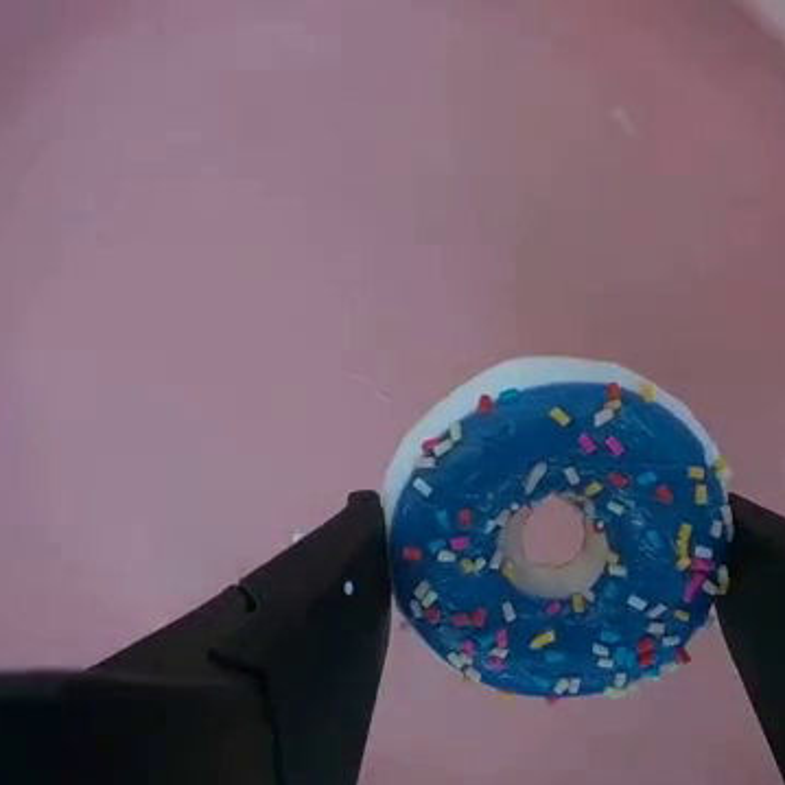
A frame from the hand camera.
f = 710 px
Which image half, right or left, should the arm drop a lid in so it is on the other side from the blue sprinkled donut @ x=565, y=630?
Left

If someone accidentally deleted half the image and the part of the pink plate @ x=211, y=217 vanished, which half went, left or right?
Left

